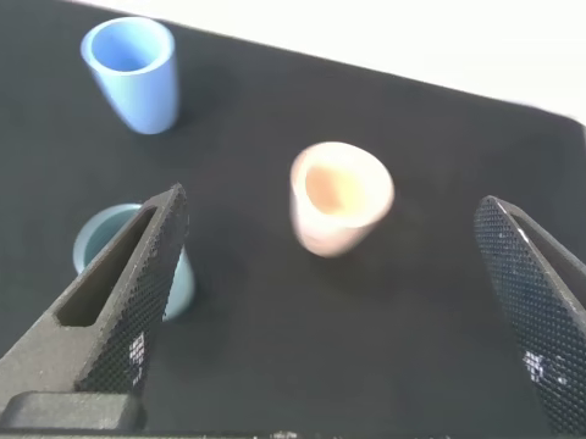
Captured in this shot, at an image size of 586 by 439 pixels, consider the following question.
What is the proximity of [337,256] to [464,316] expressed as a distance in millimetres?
141

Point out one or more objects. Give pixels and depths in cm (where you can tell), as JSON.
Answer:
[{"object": "teal cup", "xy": [99, 249]}, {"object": "blue cup", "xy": [131, 73], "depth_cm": 36.0}, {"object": "cream cup", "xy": [341, 194], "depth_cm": 38.5}]

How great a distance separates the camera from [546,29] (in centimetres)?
45.9

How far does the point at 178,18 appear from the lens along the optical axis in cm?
54.6

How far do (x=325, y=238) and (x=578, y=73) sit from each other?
41.1cm

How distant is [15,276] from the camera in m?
0.370

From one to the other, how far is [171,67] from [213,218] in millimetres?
155

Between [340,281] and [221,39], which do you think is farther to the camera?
[221,39]

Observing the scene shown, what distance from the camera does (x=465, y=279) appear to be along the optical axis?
41.0 cm

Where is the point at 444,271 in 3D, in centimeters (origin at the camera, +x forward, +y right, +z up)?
(41.3, 16.1, -5.5)

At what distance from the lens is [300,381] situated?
1.153ft

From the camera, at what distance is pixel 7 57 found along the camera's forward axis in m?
0.493

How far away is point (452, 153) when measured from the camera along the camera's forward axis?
0.489 m

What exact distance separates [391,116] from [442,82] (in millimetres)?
107

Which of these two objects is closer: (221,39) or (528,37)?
(528,37)

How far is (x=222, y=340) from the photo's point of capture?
1.186ft

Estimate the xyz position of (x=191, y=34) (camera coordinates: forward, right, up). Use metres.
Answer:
(0.538, -0.137, 0.249)

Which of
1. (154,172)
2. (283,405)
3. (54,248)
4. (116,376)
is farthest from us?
(154,172)
